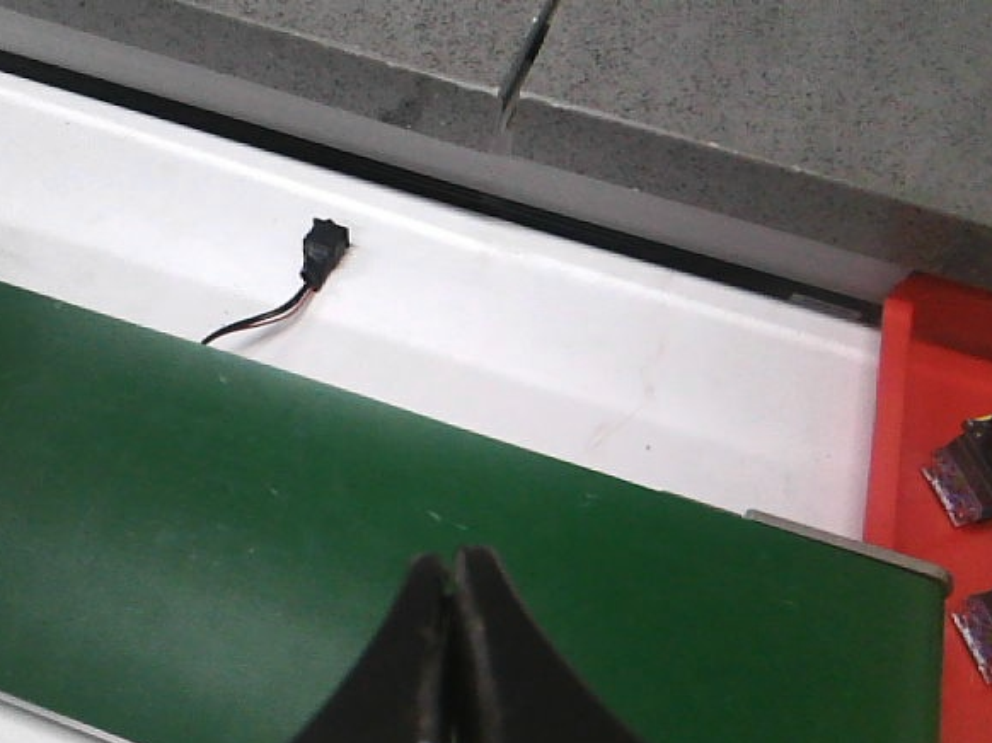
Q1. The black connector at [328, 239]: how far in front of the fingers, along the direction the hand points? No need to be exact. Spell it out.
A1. Three hundred fifty-seven millimetres

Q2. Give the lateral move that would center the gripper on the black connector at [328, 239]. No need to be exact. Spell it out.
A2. Sixty-six millimetres to the left

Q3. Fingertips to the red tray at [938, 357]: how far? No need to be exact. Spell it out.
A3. Four hundred eleven millimetres

